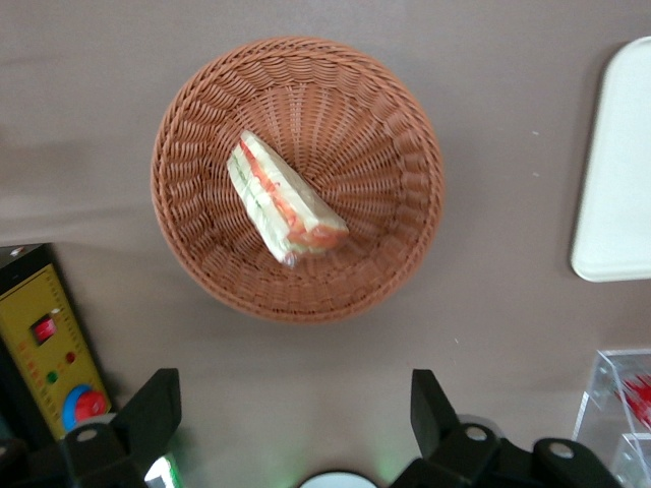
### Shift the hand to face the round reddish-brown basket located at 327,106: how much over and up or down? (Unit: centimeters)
Right: 1.2 centimetres, up: 15.6 centimetres

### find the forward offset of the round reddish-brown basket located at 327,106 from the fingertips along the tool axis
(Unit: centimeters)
Approximately 26.9 centimetres

